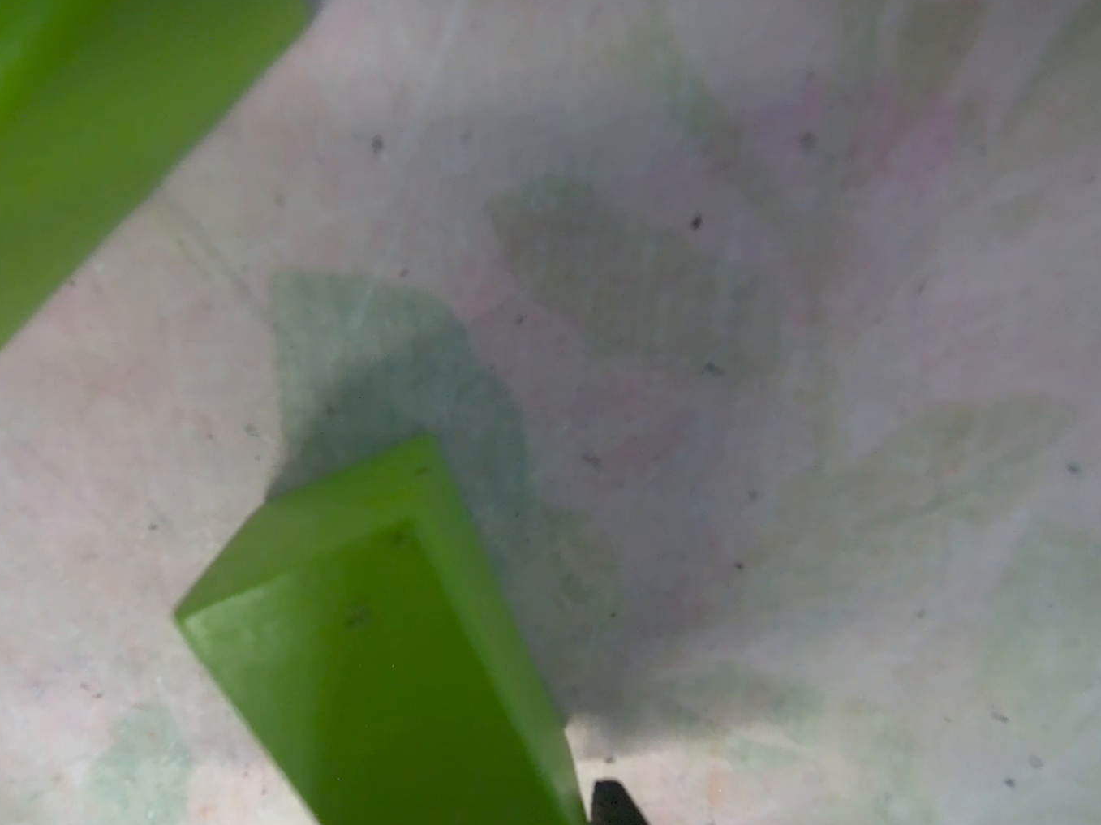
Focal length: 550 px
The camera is 7.9 centimeters above the work surface.
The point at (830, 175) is 0.0 centimeters above the work surface.
